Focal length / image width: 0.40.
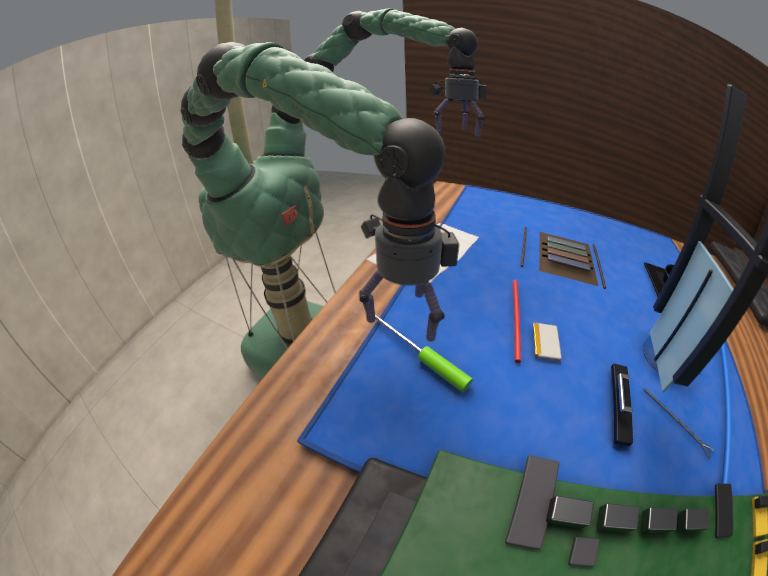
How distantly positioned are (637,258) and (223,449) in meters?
1.208

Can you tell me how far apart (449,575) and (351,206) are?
2909 millimetres

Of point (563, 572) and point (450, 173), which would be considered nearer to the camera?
point (563, 572)

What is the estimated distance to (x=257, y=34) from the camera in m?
1.750

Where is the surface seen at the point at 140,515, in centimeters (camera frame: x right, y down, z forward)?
(-104.6, 97.7, 75.6)

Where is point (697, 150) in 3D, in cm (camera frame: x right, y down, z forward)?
(184.0, -80.7, 98.6)

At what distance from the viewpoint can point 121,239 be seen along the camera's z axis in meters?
1.396

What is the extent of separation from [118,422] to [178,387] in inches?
17.54

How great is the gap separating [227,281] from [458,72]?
2.001 meters

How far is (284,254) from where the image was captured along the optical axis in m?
0.926

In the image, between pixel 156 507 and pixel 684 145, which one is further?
pixel 684 145

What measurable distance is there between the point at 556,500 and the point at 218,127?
36.42 inches

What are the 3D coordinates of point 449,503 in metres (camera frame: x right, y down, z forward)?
(0.082, 0.271, 0.314)

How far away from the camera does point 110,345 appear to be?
142.2 centimetres

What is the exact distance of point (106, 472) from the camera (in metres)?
0.864

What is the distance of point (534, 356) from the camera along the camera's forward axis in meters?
0.520

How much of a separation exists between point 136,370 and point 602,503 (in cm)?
211.3

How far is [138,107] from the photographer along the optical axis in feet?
3.966

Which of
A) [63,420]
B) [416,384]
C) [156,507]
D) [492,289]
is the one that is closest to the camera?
[416,384]

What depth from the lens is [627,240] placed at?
853 mm

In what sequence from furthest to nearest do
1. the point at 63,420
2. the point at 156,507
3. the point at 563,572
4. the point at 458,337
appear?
the point at 63,420 > the point at 156,507 > the point at 458,337 > the point at 563,572

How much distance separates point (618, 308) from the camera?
59.9 centimetres
